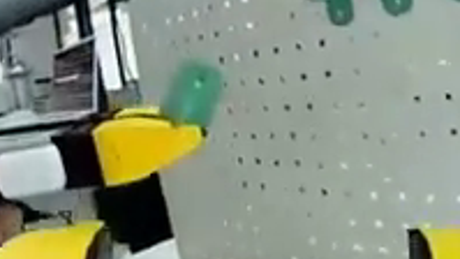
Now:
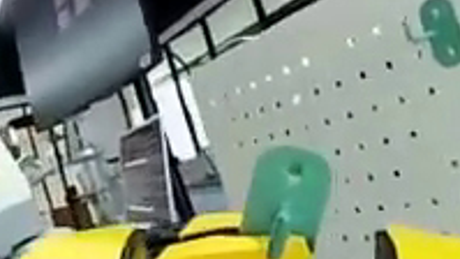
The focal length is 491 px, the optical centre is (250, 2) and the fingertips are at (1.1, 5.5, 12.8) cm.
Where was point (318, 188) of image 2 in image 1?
[213, 90]
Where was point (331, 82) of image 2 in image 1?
[247, 24]
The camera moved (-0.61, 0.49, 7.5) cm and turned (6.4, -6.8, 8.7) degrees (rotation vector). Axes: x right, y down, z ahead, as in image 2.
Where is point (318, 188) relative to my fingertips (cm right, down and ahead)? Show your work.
Same point in image 1: (213, 90)
Lens distortion: too large to triangulate
Depth ~ 15.9 cm
Right of the camera ~ 2.4 cm
Down from the camera ~ 6.4 cm
From the fingertips = (right, down, depth) - fingertips = (2.4, 6.4, 15.9) - (1.1, 5.5, 12.8) = (1.3, 0.9, 3.1) cm
Between the fingers? no
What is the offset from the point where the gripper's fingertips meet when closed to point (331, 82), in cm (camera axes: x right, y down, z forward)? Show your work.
Same point in image 1: (247, 24)
Lens distortion: too large to triangulate
Depth ~ 37.1 cm
Right of the camera ~ 6.3 cm
Down from the camera ~ 6.1 cm
From the fingertips = (right, down, depth) - fingertips = (6.3, 6.1, 37.1) - (1.1, 5.5, 12.8) = (5.2, 0.6, 24.3) cm
Between the fingers? no
